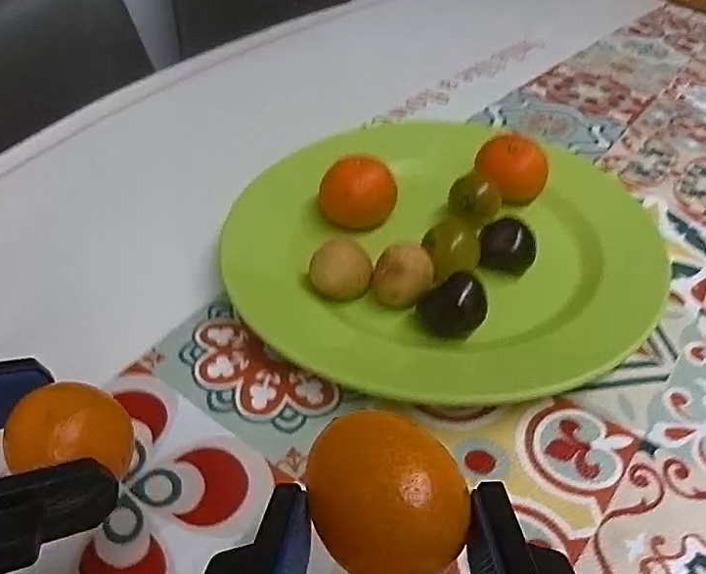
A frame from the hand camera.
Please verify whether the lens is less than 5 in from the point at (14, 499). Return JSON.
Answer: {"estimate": true}
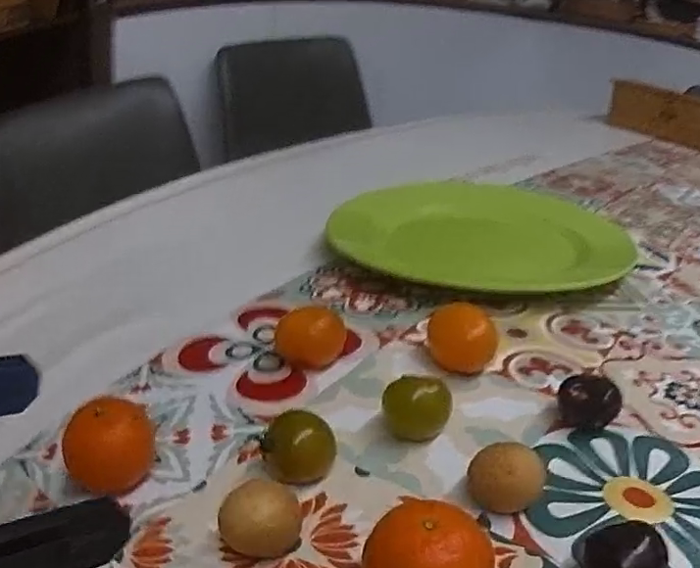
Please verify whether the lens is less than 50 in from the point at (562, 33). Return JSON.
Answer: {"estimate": false}
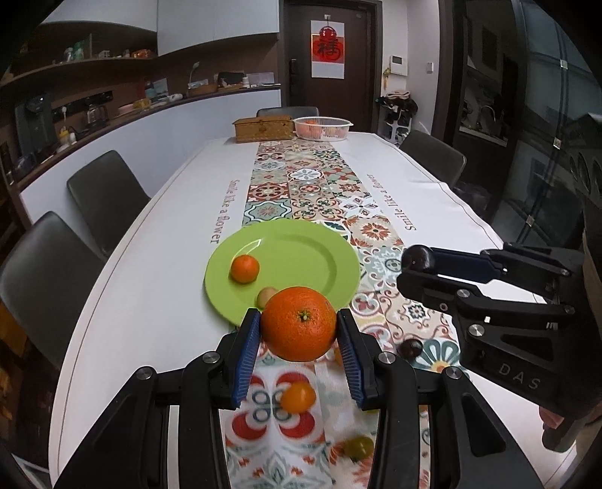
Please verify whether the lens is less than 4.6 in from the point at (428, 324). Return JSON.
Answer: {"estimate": false}
